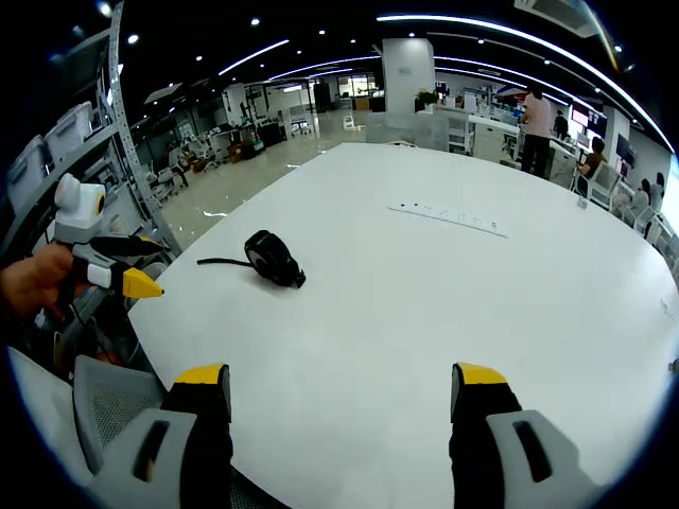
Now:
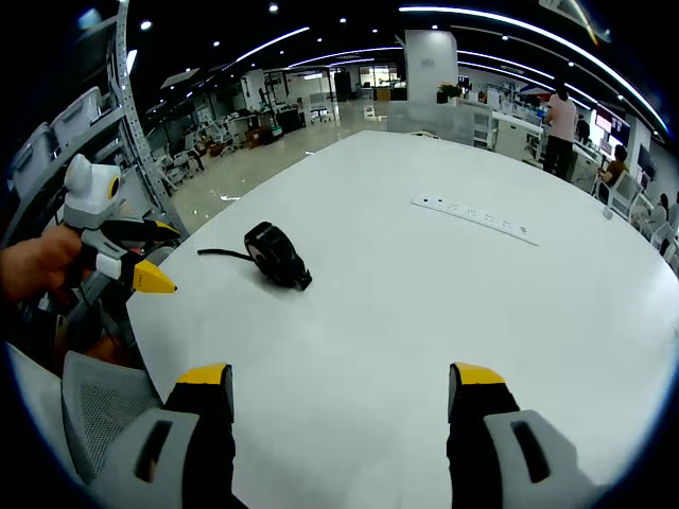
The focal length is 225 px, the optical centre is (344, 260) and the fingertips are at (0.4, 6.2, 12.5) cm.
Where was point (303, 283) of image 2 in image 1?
[298, 281]
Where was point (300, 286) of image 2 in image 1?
[296, 285]
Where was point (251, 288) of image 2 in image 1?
[251, 293]
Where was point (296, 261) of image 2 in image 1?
[291, 263]
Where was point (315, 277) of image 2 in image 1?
[309, 278]
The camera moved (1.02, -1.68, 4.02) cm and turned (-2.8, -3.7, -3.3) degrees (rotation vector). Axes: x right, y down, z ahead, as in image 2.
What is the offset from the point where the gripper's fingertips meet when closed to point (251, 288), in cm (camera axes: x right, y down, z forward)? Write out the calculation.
In image 1: (251, 293)
Lens distortion: small
With the camera's turn undone = (251, 293) rotated by (2.8, 3.7, 3.3) degrees = (267, 276)
Disparity in x = 267 - 251 = 16 px
Pixels from centre = 267 - 344 = -77 px
Depth = (focal length * move right - pixels from centre * move ahead) / disparity = (225 * 1.02 - (-77) * 4.02) / 16 = (229.5 - (-309.54)) / 16 = 539.04 / 16 = 33.7 cm
Right of the camera ~ -14.9 cm
Down from the camera ~ 4.6 cm
From the fingertips = (right, down, depth) - fingertips = (-14.9, 4.6, 33.7) - (0.4, 6.2, 12.5) = (-15.3, -1.6, 21.2) cm
Between the fingers? no
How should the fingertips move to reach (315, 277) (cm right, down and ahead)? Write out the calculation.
In image 1: (309, 278)
Lens distortion: too large to triangulate
Depth by eye ~ 33.5 cm
Right of the camera = (x - centre x) * depth / focal length = (315 - 344) * 33.5 / 225 = -4.3 cm
Down from the camera = (y - centre y) * depth / focal length = (277 - 260) * 33.5 / 225 = 2.5 cm
From the fingertips = (right, down, depth) - fingertips = (-4.3, 2.5, 33.5) - (0.4, 6.2, 12.5) = (-4.7, -3.7, 21.0) cm
Between the fingers? no
